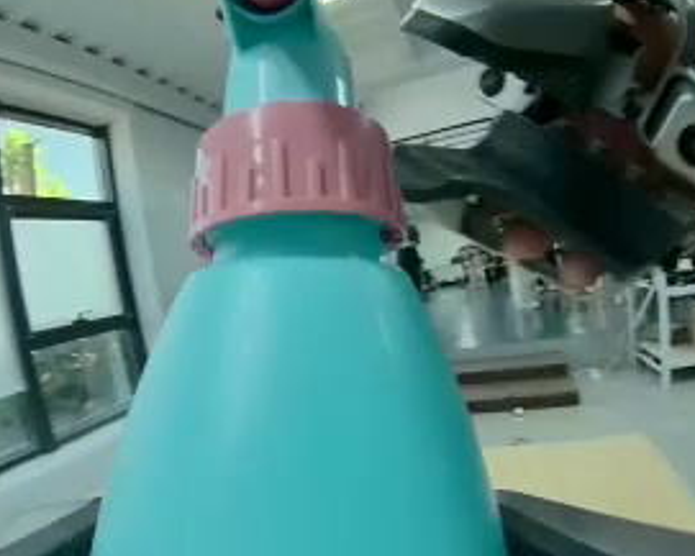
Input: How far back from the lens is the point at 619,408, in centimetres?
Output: Somewhere near 225.6 centimetres.
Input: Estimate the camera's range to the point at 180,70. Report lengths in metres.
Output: Close to 2.703 metres.
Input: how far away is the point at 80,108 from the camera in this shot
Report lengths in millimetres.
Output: It's 2234 millimetres away.
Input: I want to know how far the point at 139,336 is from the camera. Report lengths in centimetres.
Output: I'd say 262.9 centimetres.
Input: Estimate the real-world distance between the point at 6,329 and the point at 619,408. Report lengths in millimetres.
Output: approx 3835 millimetres
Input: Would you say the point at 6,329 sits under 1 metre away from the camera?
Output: Nope.
